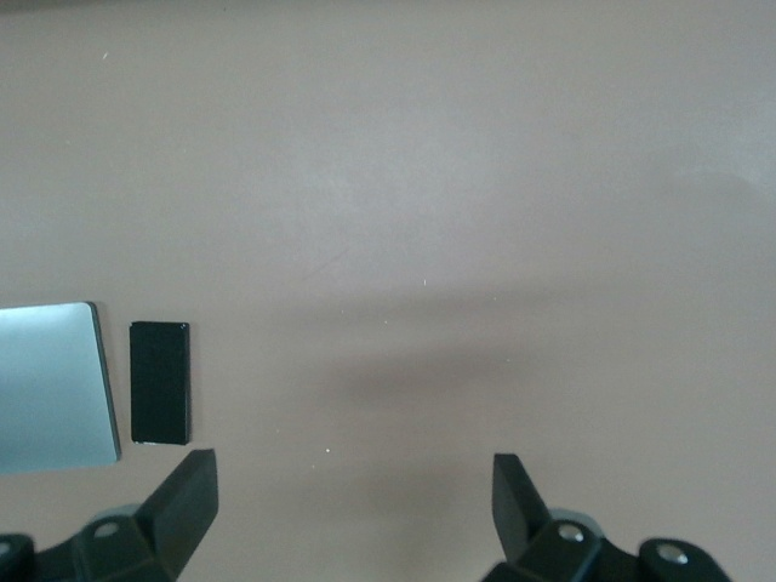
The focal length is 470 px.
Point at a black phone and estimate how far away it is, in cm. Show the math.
Location: (160, 381)
Endpoints: (160, 321), (160, 444)
Size in the image = 444 - 321 = 123 px
Actual size ~ 15.8 cm
Depth = focal length * actual size / size in the image = 470 * 15.8 / 123 = 60.4 cm
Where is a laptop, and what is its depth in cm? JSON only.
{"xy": [51, 387], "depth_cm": 58.1}
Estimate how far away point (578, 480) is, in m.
0.61
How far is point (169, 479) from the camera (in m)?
0.13
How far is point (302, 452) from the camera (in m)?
0.60
